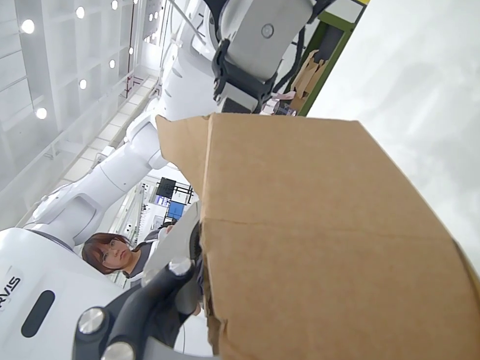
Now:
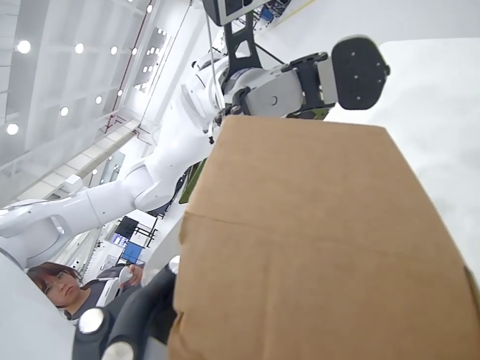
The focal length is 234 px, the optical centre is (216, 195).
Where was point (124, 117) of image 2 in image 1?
[140, 76]
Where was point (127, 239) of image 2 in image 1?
[169, 199]
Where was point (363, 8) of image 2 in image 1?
out of view
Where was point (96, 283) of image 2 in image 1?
[144, 245]
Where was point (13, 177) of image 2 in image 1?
[56, 158]
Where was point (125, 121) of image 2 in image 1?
[143, 80]
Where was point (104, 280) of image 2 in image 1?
[150, 242]
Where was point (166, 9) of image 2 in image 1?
out of view
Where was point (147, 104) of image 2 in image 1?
[160, 56]
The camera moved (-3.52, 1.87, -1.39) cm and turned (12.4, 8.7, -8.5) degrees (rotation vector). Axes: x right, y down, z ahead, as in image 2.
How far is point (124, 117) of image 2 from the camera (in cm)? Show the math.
Same point in image 1: (140, 76)
Lens distortion: small
Without the rotation = (140, 76) rotated by (-12.4, -8.7, 8.5) degrees = (122, 118)
Disparity in x = 122 - 124 = -2 px, too small to triangulate
Depth by eye ≈ 721.6 cm
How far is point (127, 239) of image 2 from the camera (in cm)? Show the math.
Same point in image 1: (169, 199)
Lens distortion: small
Without the rotation = (169, 199) rotated by (-12.4, -8.7, 8.5) degrees = (125, 242)
Disparity in y = 242 - 239 = 3 px, too small to triangulate
Depth by eye ≈ 542.6 cm
